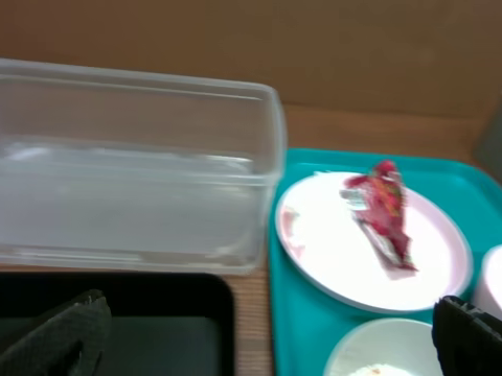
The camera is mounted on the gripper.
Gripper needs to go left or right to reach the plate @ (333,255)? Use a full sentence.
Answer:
To reach the plate @ (333,255), the hand has to go right.
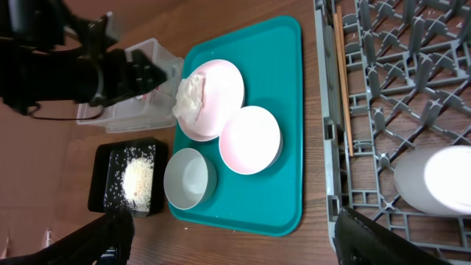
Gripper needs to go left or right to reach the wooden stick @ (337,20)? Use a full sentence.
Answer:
To reach the wooden stick @ (337,20), the hand has to go right.
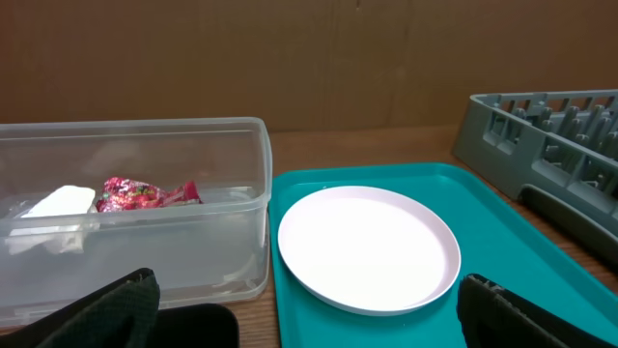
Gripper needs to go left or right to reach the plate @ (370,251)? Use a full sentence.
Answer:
To reach the plate @ (370,251), the hand has to go right.
